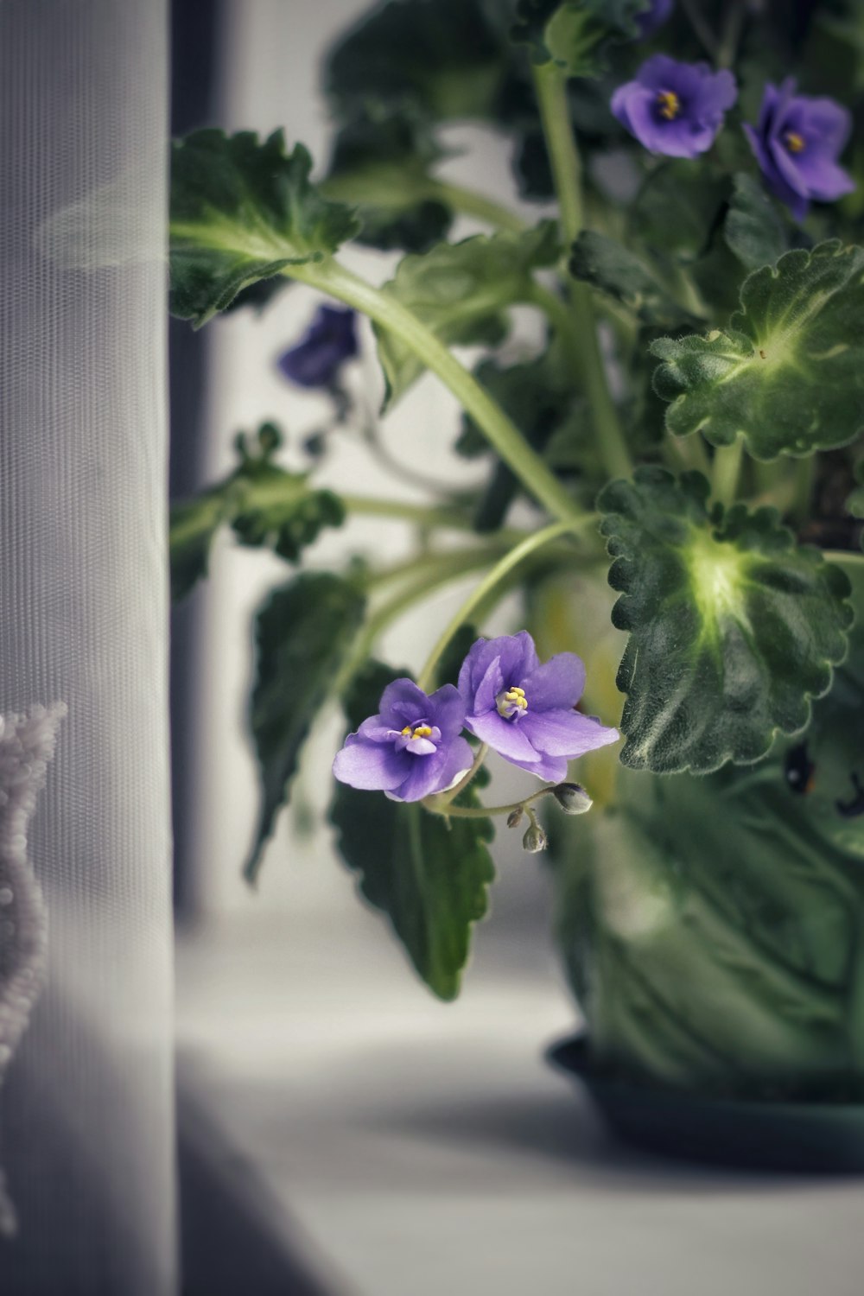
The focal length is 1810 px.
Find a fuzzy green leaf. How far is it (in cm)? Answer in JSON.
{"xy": [416, 863], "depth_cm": 37.3}
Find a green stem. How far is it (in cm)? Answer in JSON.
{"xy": [576, 289], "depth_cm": 41.1}
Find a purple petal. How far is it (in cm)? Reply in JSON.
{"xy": [566, 733], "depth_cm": 32.2}
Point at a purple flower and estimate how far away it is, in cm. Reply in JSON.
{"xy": [529, 705], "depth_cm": 32.8}
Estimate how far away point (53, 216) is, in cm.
33.2
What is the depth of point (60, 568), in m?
0.330
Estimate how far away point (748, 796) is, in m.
0.396
